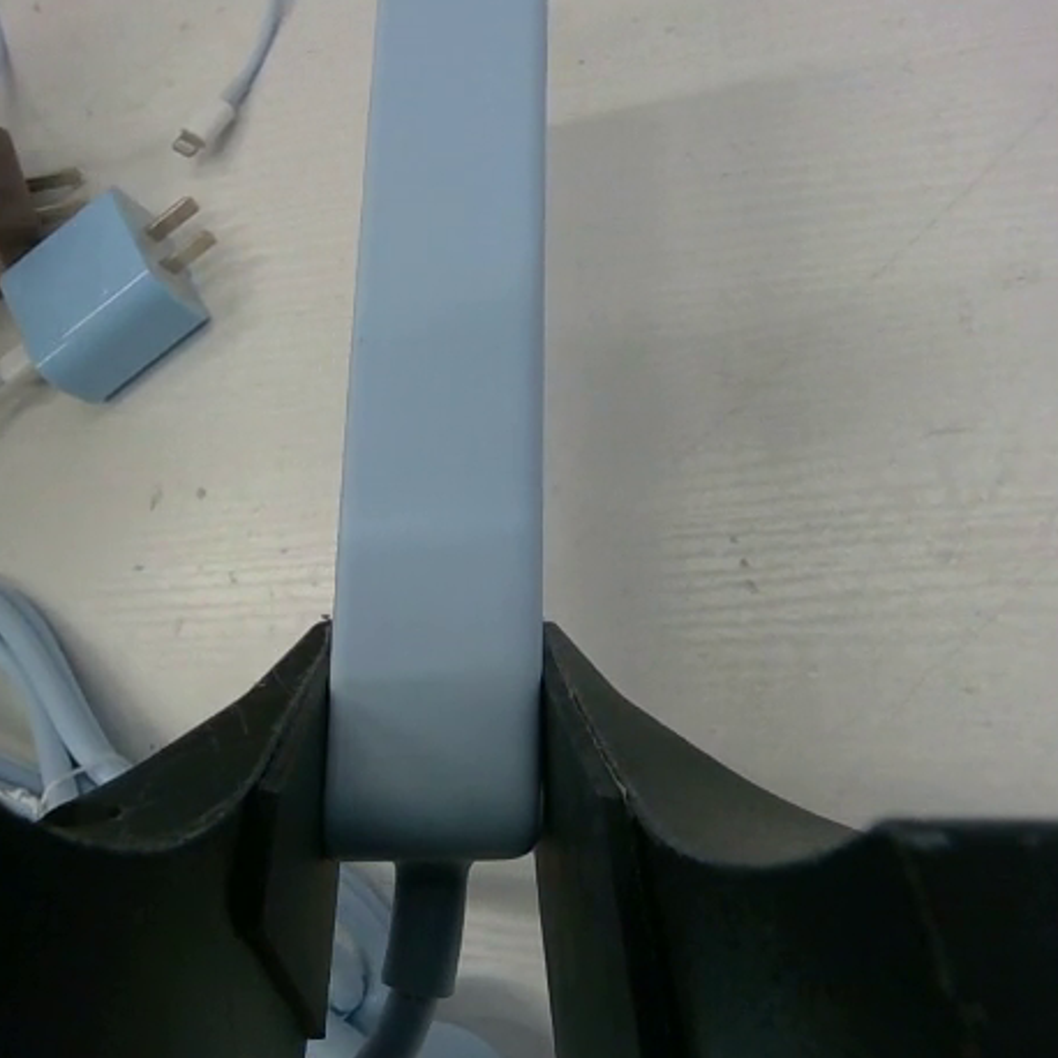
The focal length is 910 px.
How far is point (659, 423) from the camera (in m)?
0.205
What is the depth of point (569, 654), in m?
0.126
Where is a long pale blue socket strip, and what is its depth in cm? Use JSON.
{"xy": [435, 659], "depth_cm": 11.2}
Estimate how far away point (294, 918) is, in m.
0.098
